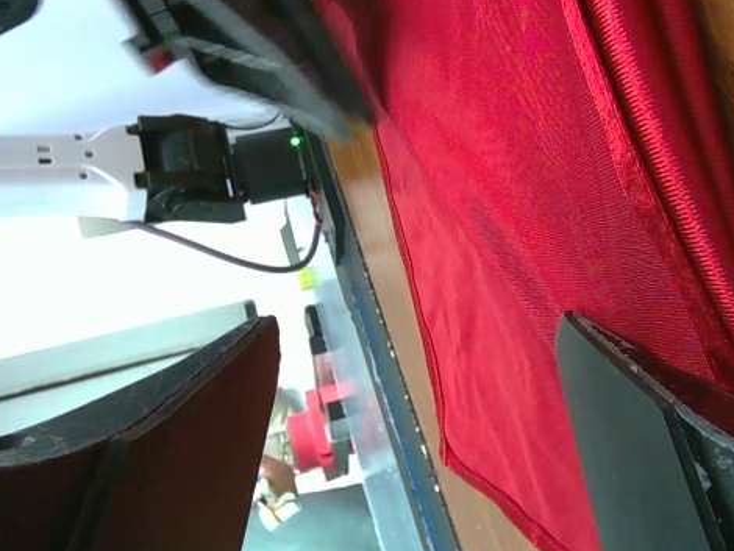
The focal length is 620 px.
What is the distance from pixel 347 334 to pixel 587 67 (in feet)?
1.783

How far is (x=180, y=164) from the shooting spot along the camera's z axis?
502 mm

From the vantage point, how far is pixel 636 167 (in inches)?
3.92

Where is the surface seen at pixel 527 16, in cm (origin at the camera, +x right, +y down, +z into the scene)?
(3.5, -5.7, 13.1)

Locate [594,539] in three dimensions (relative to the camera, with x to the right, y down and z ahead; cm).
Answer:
(6.0, 7.0, 15.9)

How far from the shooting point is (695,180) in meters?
0.086

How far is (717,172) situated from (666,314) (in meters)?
0.032

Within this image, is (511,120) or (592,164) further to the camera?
(511,120)

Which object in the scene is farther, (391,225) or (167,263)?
(167,263)

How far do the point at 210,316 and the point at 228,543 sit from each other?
2.727 metres

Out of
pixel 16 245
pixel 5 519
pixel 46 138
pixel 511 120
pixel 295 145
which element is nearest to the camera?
pixel 5 519

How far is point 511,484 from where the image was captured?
22.0 cm

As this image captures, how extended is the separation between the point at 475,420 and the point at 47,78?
773 millimetres

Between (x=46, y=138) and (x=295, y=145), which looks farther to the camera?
(x=295, y=145)

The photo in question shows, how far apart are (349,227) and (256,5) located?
0.907ft

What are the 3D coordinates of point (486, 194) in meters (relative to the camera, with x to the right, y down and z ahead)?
(0.036, -0.024, 0.180)

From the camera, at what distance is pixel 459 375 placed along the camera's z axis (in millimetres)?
258

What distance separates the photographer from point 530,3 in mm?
128

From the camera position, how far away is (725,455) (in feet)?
0.217

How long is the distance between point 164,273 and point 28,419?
818 mm

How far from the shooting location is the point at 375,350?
47.7cm

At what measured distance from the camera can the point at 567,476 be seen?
0.549ft

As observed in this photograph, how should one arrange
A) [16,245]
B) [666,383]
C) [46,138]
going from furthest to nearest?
[16,245]
[46,138]
[666,383]
